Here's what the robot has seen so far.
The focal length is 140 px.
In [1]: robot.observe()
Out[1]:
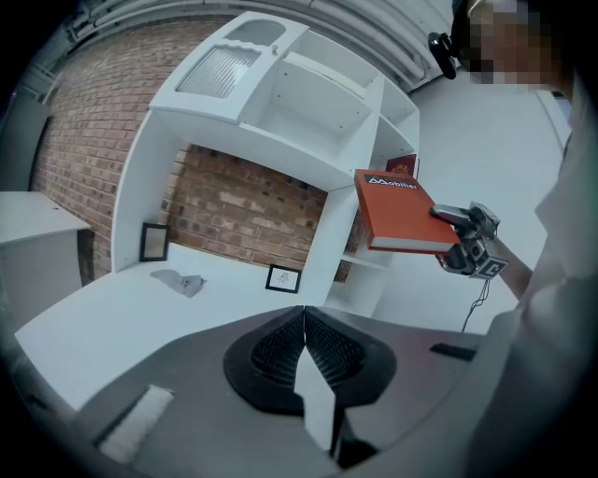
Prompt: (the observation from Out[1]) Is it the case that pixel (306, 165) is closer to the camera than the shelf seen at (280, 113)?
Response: yes

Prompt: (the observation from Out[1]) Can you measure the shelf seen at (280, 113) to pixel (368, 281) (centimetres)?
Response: About 89.5 centimeters, straight-line.

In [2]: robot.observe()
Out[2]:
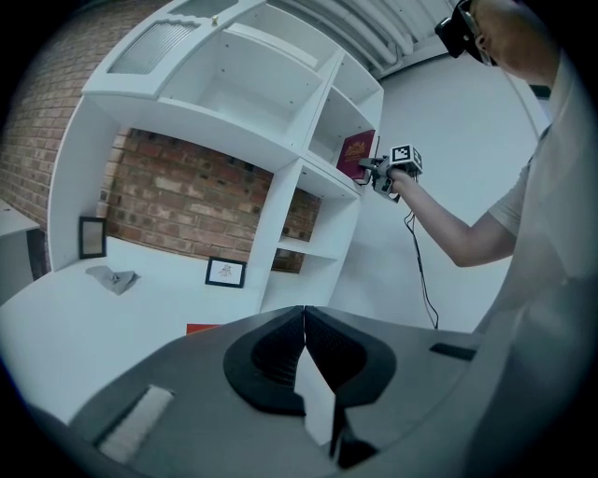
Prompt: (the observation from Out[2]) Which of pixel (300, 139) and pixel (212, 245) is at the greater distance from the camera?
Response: Pixel (212, 245) is more distant.

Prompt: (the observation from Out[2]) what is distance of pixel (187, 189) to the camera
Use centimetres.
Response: It's 46.9 centimeters away.

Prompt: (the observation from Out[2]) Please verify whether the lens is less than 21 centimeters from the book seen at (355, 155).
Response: no

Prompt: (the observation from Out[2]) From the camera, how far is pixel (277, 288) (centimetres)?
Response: It's 64.4 centimeters away.

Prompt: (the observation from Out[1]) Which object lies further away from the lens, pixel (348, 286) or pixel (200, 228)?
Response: Pixel (348, 286) is more distant.

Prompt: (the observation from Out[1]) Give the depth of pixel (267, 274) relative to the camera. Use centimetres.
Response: That's 61.1 centimeters.

